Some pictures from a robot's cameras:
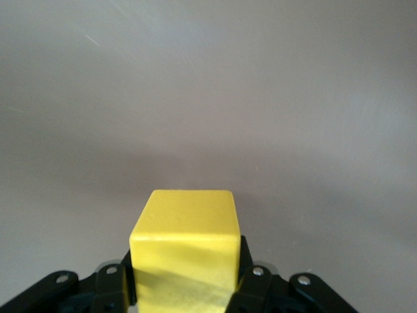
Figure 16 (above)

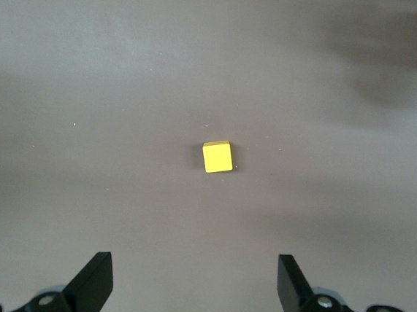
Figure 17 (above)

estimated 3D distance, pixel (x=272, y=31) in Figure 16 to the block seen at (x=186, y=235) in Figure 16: 0.169 meters
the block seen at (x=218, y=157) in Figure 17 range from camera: 0.514 meters
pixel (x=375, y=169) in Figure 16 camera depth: 0.223 meters
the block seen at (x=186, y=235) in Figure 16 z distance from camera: 0.119 meters
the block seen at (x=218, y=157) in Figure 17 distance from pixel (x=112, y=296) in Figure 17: 0.422 meters
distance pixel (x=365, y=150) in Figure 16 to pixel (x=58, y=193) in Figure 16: 0.287 meters
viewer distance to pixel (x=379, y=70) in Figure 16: 0.202 meters
